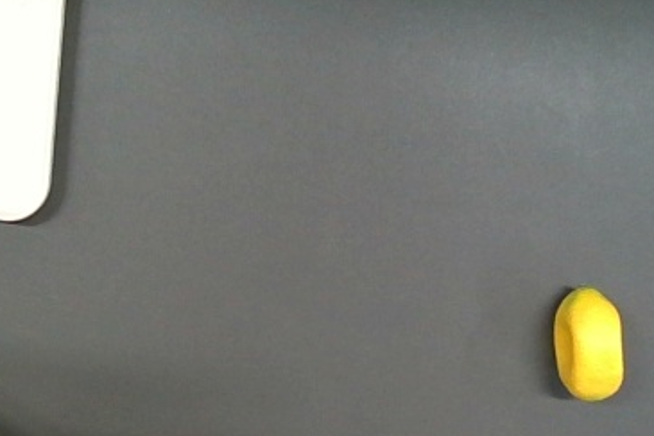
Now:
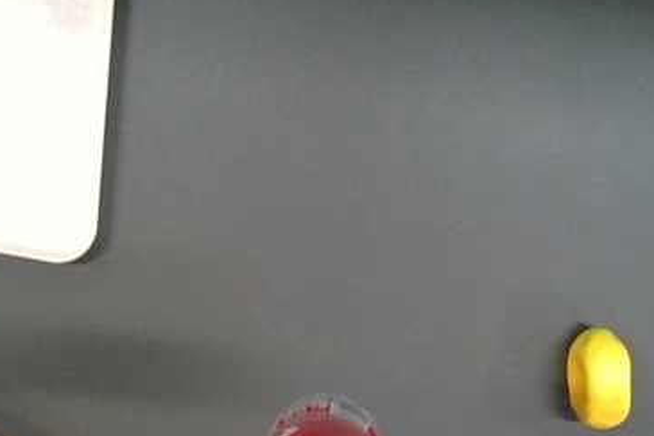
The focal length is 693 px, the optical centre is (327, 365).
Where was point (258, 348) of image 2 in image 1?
[219, 316]
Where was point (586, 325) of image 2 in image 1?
[573, 287]
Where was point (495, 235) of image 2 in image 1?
[468, 190]
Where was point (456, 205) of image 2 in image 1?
[425, 157]
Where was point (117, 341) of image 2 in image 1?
[70, 309]
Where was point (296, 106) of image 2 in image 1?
[255, 55]
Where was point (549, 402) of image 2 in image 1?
[536, 377]
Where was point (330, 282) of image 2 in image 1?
[294, 243]
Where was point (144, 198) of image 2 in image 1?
[99, 154]
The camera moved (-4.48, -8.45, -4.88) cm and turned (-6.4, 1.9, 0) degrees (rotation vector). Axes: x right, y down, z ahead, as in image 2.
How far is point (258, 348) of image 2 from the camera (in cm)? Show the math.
Match in image 1: (219, 316)
Lens distortion: small
With the camera's turn undone = (219, 316) rotated by (6.4, -1.9, 0) degrees = (194, 237)
Parallax in y = 237 - 348 = -111 px
Pixels from centre = 237 - 365 = -128 px
Depth = (focal length * move down - pixels from centre * move ahead) / parallax = (693 * (-8.45) - (-128) * (-4.88)) / (-111) = (-5855.85 - 624.64) / (-111) = -6480.49 / (-111) = 58.4 cm
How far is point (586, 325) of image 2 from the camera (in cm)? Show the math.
Match in image 1: (573, 287)
Lens distortion: small
With the camera's turn undone = (573, 287) rotated by (6.4, -1.9, 0) degrees = (552, 209)
Parallax in y = 209 - 325 = -116 px
Pixels from centre = 209 - 365 = -156 px
Depth = (focal length * move down - pixels from centre * move ahead) / parallax = (693 * (-8.45) - (-156) * (-4.88)) / (-116) = (-5855.85 - 761.28) / (-116) = -6617.13 / (-116) = 57.0 cm
